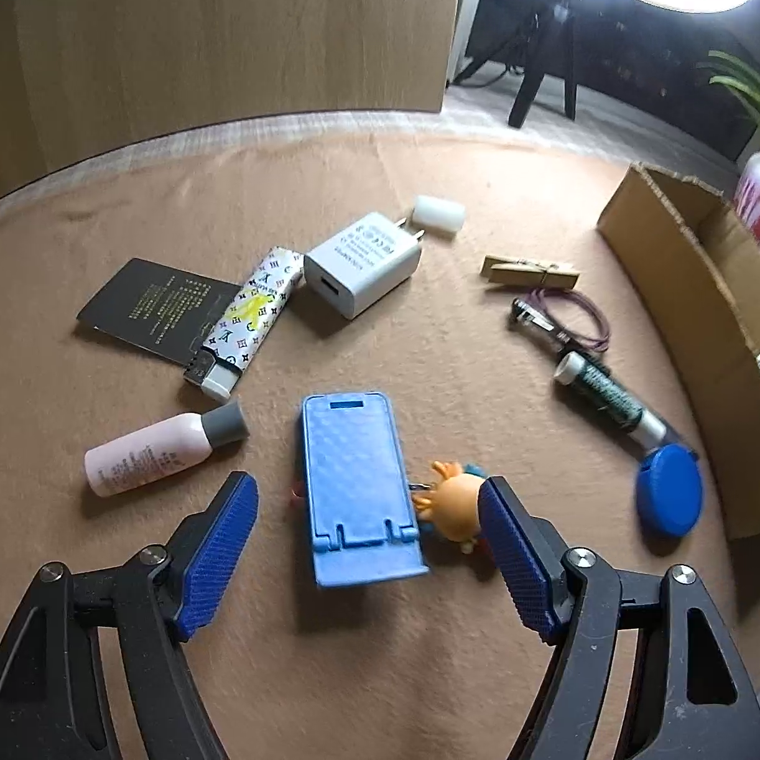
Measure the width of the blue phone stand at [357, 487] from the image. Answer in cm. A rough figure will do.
4 cm
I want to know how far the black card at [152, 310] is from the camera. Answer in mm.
169 mm
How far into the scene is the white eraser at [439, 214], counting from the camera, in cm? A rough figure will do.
21 cm
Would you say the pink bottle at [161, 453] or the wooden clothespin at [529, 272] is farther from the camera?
the wooden clothespin
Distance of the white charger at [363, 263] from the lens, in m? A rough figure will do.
0.17 m
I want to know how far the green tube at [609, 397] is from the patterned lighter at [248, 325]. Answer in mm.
172 mm
